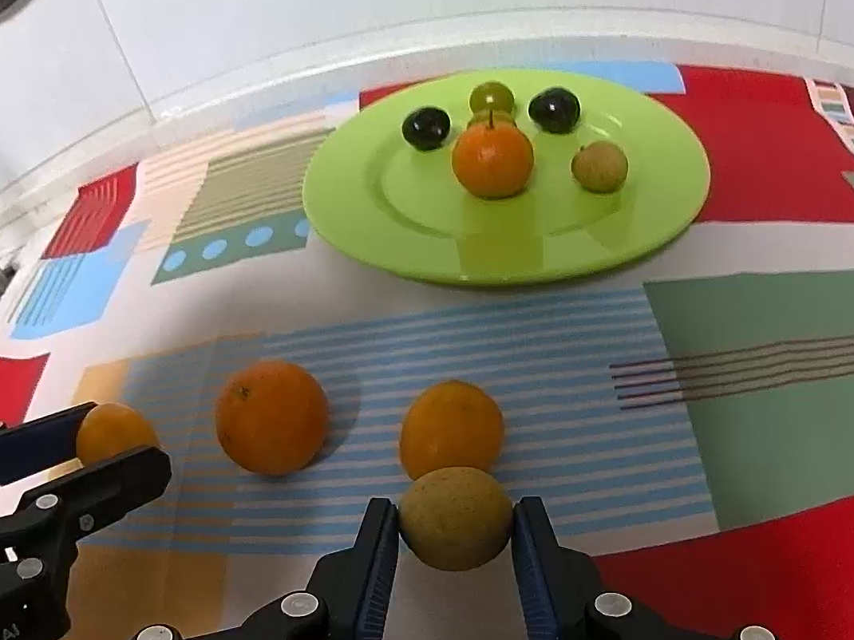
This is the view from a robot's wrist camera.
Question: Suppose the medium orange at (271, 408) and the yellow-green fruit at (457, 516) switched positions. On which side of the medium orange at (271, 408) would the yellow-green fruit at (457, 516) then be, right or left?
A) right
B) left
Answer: B

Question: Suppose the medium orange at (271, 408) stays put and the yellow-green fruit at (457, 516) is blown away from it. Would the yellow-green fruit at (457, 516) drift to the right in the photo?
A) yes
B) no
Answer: A

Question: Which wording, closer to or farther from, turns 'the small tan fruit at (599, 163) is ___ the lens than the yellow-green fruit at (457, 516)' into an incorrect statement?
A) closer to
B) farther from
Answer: A

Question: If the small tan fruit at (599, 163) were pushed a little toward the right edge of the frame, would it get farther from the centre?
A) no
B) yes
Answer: B

